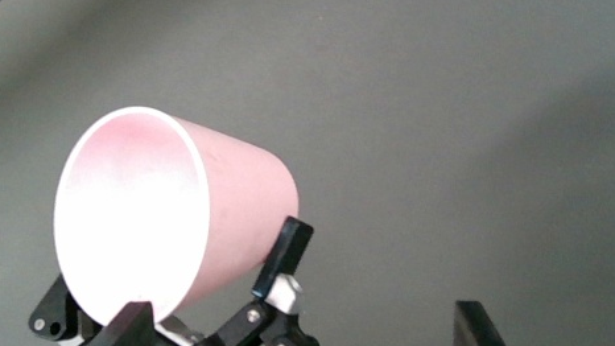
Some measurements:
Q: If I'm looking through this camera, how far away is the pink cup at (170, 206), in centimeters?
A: 22.3 centimeters.
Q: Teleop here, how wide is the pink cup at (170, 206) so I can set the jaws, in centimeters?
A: 9.0 centimeters.
